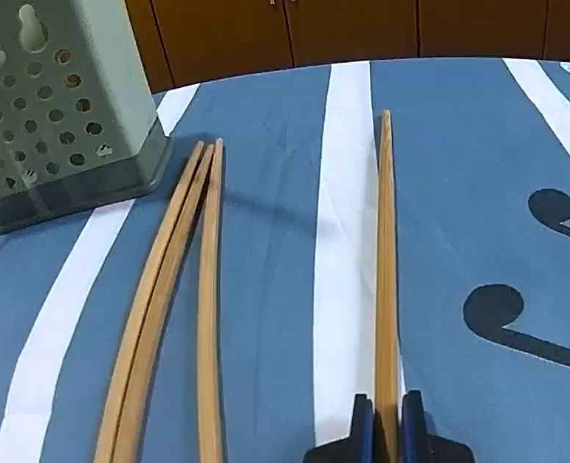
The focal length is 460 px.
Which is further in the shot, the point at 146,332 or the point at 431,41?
the point at 431,41

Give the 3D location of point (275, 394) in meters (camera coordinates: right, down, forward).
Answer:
(-0.004, 0.050, 0.134)

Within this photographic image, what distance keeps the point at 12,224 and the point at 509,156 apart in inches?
11.50

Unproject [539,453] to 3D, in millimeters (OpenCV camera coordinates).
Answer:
(68, 60, 99)

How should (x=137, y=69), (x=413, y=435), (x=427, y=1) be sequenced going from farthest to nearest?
(x=427, y=1)
(x=137, y=69)
(x=413, y=435)

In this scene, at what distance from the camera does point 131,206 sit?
9.32 inches

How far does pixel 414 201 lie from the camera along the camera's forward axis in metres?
0.191

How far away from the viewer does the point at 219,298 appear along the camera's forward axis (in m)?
0.171

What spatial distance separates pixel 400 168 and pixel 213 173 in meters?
0.092

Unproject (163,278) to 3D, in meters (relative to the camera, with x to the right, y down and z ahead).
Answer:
(-0.050, 0.018, 0.179)

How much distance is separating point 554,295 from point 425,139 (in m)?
0.117

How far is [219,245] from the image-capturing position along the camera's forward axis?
0.636ft

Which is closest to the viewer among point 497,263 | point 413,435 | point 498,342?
point 413,435

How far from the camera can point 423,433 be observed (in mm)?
87

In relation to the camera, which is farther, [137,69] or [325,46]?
[325,46]

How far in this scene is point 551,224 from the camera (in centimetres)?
16.5

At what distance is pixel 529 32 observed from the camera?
3.841 feet

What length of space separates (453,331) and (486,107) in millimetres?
169

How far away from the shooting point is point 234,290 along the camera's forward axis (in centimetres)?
17.2

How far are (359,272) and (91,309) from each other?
11.6 cm

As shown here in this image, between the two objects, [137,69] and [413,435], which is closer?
[413,435]

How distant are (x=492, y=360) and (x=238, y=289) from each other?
95 millimetres

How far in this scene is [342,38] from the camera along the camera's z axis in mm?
1255
